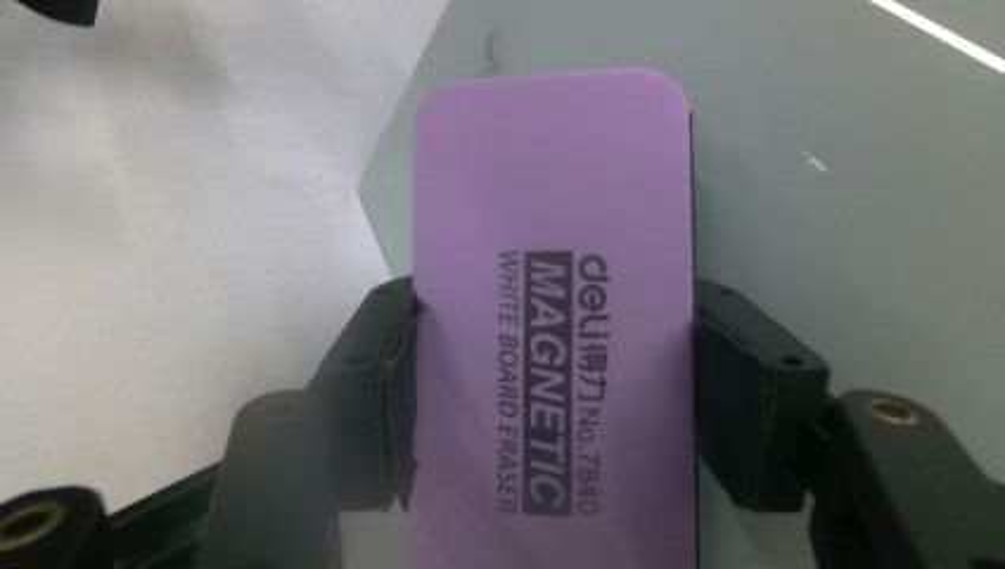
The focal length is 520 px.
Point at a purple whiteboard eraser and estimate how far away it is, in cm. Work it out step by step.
Pixel: (553, 489)
Endpoints: (423, 320), (690, 320)
Apparent size = 690 − 423 = 267 px
Real size ≈ 4.5 cm
Depth = focal length × real size ÷ apparent size = 520 × 4.5 ÷ 267 = 8.8 cm
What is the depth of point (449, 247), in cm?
8.8
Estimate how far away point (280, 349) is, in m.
0.169
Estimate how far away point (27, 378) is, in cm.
14.8
